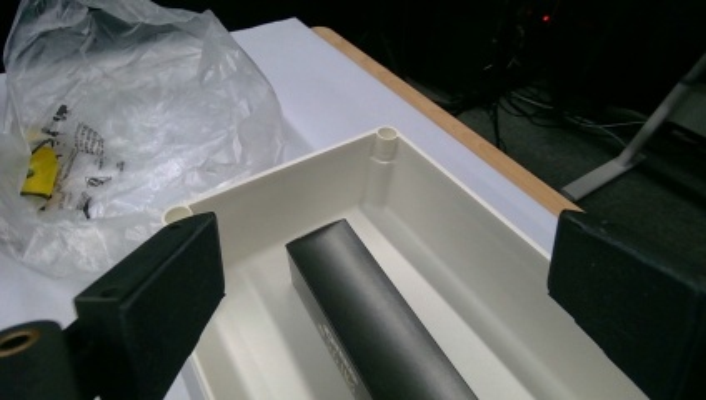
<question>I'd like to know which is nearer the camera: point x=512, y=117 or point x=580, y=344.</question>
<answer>Point x=580, y=344.</answer>
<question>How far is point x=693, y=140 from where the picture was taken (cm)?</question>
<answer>About 155.1 cm.</answer>
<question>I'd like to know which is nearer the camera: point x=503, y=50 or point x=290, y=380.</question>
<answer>Point x=290, y=380.</answer>
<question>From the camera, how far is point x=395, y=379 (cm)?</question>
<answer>About 19.4 cm.</answer>
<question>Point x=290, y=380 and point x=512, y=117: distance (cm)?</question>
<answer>About 174.0 cm.</answer>
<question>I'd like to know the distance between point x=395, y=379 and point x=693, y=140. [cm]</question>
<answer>About 201.4 cm.</answer>
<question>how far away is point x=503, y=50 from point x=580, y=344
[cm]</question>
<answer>About 167.4 cm.</answer>
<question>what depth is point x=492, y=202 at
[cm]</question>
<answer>About 37.1 cm.</answer>
